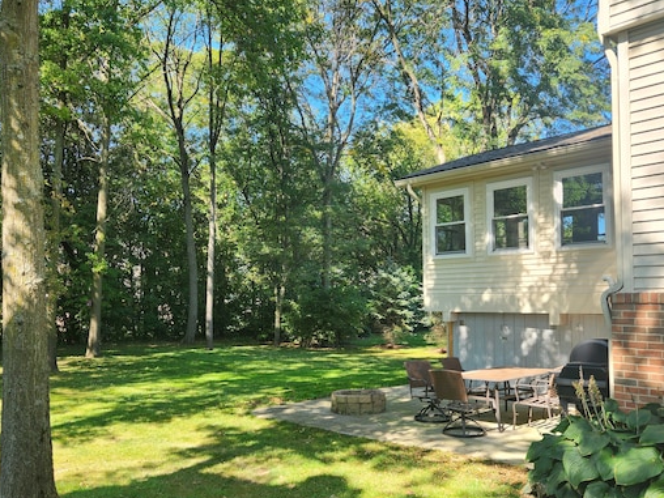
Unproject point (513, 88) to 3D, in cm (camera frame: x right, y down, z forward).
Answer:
(719, -639, 2273)

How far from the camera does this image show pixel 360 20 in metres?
26.4

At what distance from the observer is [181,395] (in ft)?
37.9

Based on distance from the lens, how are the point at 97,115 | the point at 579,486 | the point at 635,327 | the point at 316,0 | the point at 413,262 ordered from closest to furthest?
the point at 579,486 < the point at 635,327 < the point at 97,115 < the point at 316,0 < the point at 413,262

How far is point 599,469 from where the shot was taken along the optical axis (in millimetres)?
4478

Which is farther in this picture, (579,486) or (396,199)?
(396,199)

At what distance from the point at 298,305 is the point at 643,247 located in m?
18.1

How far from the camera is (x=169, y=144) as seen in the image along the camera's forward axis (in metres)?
25.8

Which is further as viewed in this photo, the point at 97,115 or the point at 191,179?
the point at 191,179

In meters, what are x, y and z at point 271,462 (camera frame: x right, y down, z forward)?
(-0.71, 2.49, 6.48)

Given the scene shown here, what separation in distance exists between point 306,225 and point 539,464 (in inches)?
793

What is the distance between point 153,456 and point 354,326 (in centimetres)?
1636

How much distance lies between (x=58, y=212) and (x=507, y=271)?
450 inches

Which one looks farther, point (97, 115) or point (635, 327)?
point (97, 115)

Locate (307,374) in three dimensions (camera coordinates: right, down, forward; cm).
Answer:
(-64, 331, 1473)

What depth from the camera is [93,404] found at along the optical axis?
10384 millimetres

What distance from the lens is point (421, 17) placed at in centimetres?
2475

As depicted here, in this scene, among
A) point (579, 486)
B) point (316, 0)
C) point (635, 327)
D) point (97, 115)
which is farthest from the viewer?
point (316, 0)

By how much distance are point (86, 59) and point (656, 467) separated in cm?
1634

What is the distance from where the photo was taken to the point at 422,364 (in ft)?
30.7

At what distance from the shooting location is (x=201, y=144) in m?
27.6

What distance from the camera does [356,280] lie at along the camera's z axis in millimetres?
28238

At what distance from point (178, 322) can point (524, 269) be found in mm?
19801
